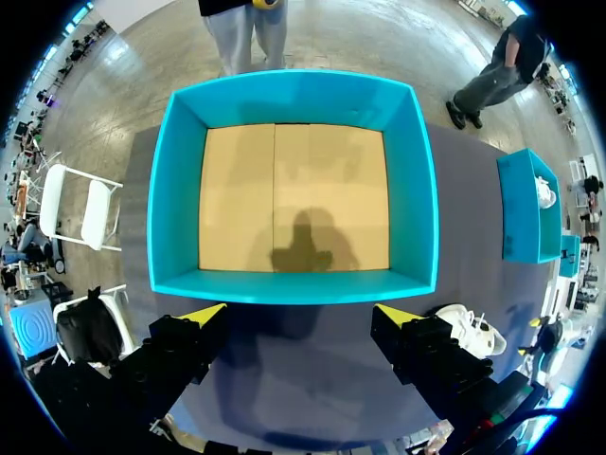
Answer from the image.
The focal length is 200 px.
what depth is the point at x=396, y=102 at
A: 0.500 m
B: 0.247 m
B
what depth is the point at x=300, y=357 at
A: 0.345 m
B: 0.166 m
A
what depth is the point at x=292, y=299 at
A: 0.326 m
B: 0.803 m
C: 0.512 m
D: 0.208 m
D
what depth is the point at x=472, y=192 at
A: 0.741 m
B: 0.349 m
C: 0.078 m
D: 0.165 m
B
